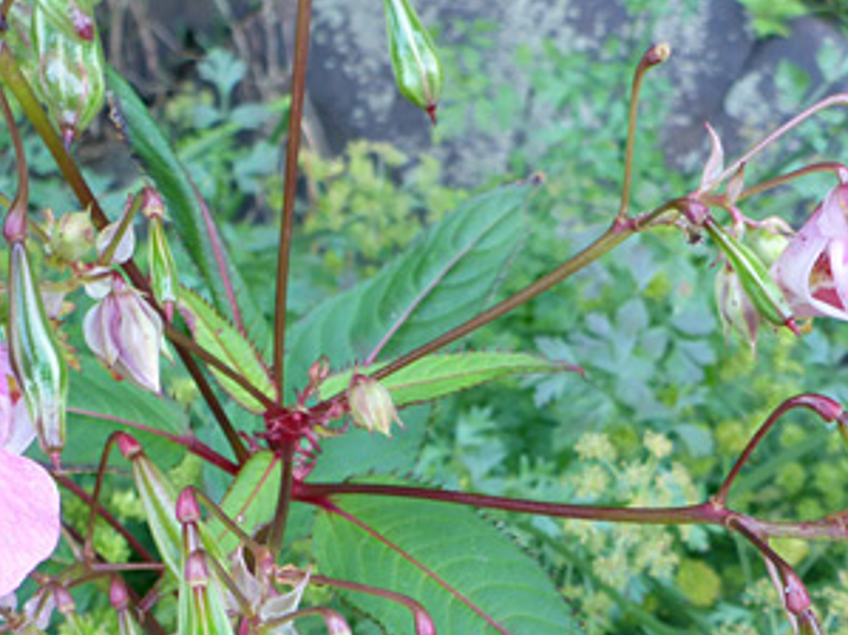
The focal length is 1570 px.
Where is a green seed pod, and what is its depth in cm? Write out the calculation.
Location: (35, 355)
Opposite edges: (15, 245), (58, 463)
Size in the image = √((58 - 15)² + (463 - 245)²) = 222 px
True size ≈ 2.1 cm
Depth = focal length · true size / size in the image = 1570 · 2.1 / 222 = 14.9 cm
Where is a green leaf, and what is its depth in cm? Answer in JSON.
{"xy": [486, 616], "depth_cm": 19.3}
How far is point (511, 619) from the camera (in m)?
0.19
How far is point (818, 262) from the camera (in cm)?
17.2
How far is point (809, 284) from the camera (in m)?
0.17
